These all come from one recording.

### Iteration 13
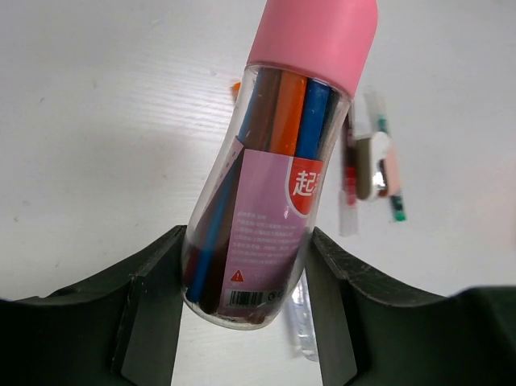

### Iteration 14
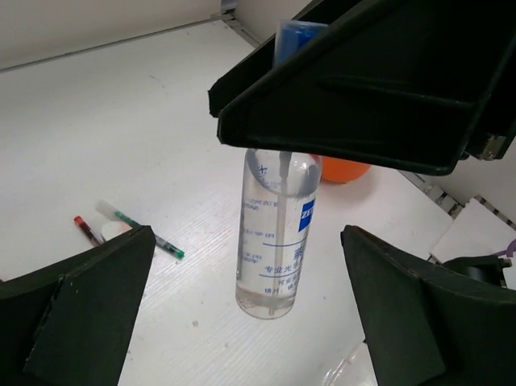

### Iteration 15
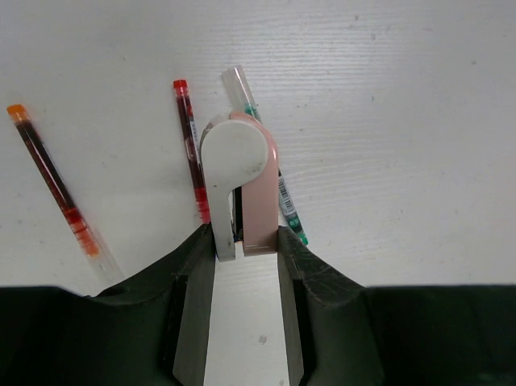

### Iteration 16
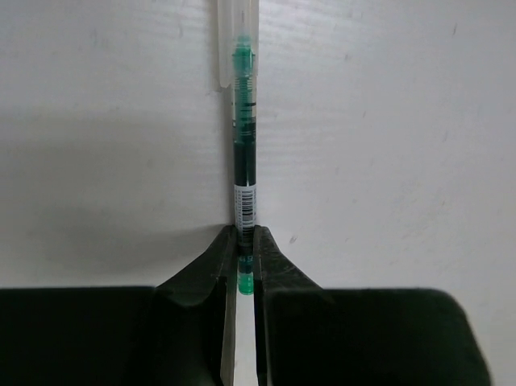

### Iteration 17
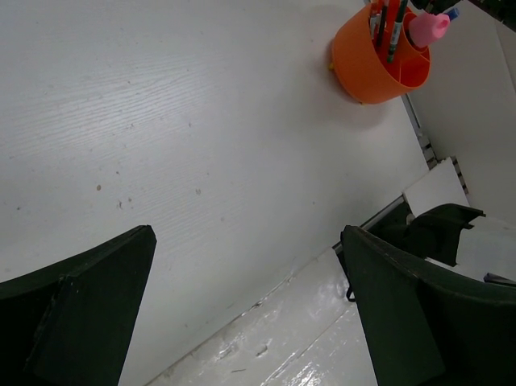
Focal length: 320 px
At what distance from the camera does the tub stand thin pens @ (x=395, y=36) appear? approximately 43.1 cm
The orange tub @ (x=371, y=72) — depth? approximately 46.1 cm
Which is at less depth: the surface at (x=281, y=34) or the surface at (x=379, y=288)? the surface at (x=379, y=288)
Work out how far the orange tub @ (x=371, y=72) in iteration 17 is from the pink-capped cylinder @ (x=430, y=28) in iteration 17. approximately 8.9 cm
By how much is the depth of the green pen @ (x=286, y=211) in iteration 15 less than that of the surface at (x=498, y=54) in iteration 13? 17.3 cm
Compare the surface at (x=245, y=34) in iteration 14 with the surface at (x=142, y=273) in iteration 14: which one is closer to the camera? the surface at (x=142, y=273) in iteration 14
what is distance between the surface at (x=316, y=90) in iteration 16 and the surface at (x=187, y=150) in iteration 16 approximately 6.3 cm
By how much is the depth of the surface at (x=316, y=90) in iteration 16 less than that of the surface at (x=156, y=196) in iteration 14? 32.7 cm
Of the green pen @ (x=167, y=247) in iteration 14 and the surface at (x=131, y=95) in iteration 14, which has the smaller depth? the green pen @ (x=167, y=247) in iteration 14
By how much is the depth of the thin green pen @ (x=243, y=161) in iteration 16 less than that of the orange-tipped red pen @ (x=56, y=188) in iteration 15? 8.5 cm
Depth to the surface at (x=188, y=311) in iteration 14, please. approximately 39.2 cm
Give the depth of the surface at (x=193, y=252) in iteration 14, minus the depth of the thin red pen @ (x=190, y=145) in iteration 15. 21.2 cm
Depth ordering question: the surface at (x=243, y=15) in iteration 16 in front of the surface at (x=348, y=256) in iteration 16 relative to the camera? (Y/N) Y
